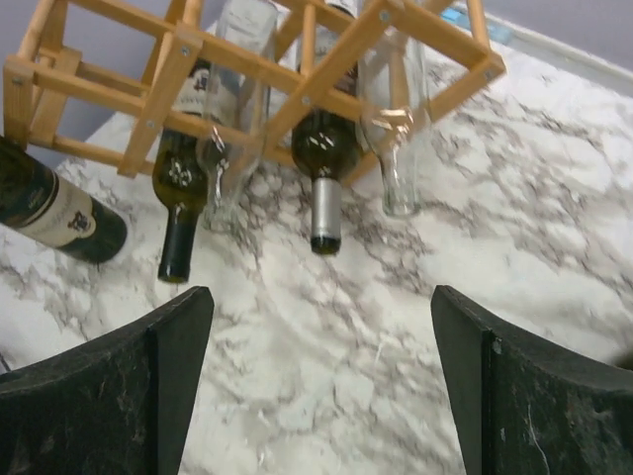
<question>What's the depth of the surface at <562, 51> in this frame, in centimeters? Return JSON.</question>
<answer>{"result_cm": 51.6}</answer>
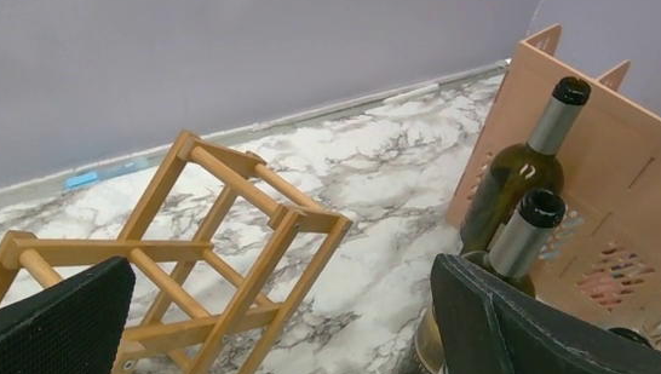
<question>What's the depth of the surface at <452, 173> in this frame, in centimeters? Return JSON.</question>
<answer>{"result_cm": 79.6}</answer>
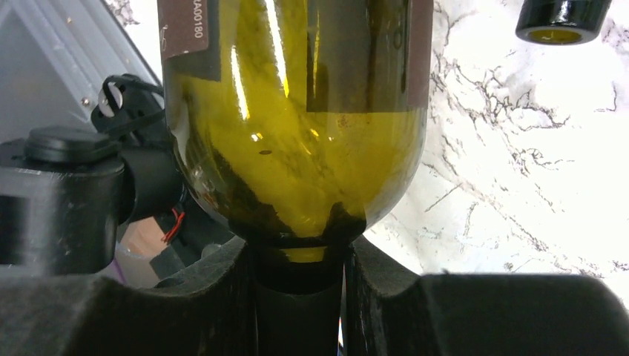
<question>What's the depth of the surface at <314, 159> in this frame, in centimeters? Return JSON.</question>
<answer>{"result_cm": 7.8}</answer>
